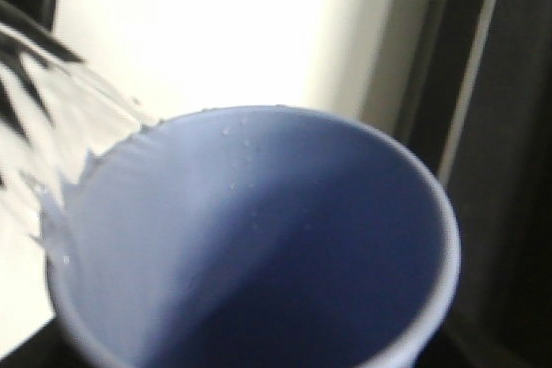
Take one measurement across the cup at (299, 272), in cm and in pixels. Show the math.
Actual span: about 8.1 cm
Edge pixels: (48, 272), (458, 272)
Span in pixels = 458 - 48 = 410 px
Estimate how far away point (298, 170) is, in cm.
14.4
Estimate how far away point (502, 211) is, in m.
0.33
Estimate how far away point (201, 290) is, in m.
0.15
